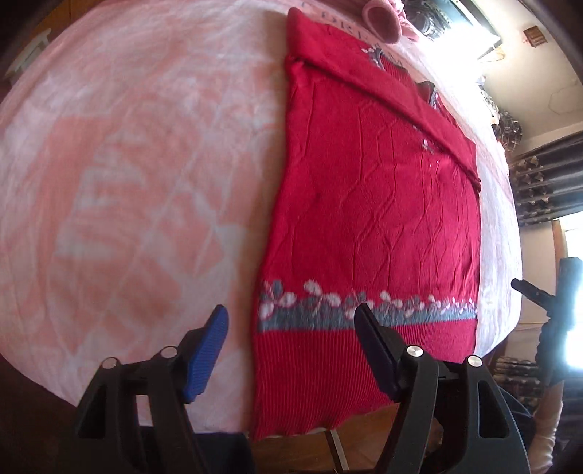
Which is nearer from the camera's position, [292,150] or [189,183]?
[189,183]

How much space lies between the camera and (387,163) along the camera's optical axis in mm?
210

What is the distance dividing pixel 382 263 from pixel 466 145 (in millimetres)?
412

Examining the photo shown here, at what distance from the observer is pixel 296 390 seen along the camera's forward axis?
0.475ft

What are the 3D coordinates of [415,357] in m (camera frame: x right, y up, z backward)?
(0.045, -0.040, -0.065)

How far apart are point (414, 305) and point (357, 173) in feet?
0.478

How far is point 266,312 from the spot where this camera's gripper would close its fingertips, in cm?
2.1

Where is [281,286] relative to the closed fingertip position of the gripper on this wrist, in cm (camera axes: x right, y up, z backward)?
(-0.6, 0.9, -1.9)

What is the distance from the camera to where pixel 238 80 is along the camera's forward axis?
153 millimetres

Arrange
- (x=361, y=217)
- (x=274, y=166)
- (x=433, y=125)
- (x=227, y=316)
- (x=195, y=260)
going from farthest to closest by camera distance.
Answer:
(x=433, y=125)
(x=361, y=217)
(x=274, y=166)
(x=195, y=260)
(x=227, y=316)

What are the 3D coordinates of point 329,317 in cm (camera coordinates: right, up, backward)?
(2.9, -5.2, -16.1)

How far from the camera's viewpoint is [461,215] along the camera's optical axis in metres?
0.283

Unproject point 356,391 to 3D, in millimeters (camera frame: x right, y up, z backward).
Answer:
(59, -129, -166)

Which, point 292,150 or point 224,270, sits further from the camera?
point 292,150

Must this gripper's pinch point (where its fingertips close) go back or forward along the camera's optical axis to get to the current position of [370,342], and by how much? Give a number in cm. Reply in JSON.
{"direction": "back", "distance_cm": 4.3}

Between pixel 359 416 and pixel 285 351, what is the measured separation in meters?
0.139

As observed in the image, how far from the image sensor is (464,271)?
278 millimetres

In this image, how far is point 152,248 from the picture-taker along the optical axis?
121 millimetres

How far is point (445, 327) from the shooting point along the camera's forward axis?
23.3 cm

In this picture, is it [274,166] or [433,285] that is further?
[433,285]

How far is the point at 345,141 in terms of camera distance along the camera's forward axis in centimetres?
18.9

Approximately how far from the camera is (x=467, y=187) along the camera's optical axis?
1.038 feet

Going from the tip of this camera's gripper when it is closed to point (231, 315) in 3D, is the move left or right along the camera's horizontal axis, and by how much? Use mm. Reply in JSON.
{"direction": "left", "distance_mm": 38}

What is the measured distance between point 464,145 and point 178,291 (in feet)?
1.775

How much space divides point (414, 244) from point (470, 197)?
9.66 inches

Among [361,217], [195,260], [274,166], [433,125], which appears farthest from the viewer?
[433,125]

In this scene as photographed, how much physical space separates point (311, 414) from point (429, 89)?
1.815 ft
